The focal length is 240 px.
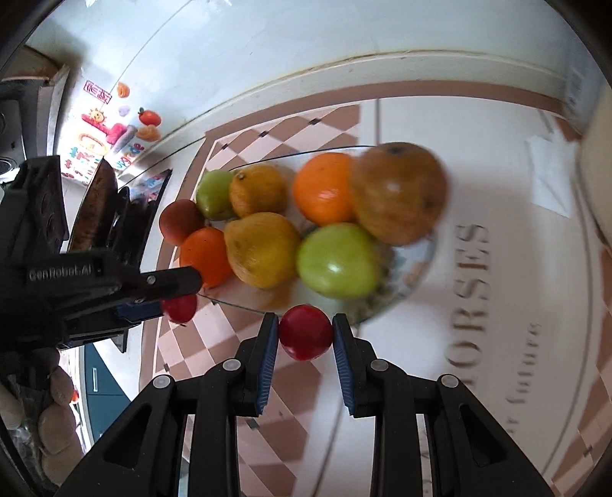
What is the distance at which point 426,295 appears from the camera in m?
0.16

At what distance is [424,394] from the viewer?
0.06 metres

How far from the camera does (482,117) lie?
168mm

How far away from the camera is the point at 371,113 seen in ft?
0.77

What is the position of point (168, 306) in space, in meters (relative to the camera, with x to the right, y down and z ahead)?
(-0.094, 0.032, 0.141)

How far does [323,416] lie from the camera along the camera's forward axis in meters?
0.17

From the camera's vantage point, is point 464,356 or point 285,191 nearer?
point 464,356

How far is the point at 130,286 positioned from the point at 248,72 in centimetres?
33.4

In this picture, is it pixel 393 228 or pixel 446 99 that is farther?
pixel 446 99

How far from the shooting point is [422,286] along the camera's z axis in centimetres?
16.7

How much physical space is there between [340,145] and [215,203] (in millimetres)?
152

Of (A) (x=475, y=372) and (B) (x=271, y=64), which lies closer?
(A) (x=475, y=372)

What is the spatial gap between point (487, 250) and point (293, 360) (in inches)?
7.46

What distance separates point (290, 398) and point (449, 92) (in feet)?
1.25

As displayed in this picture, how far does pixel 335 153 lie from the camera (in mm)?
173

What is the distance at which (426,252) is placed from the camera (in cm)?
14.6

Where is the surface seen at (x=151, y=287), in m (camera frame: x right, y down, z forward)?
(-0.089, 0.016, 0.116)
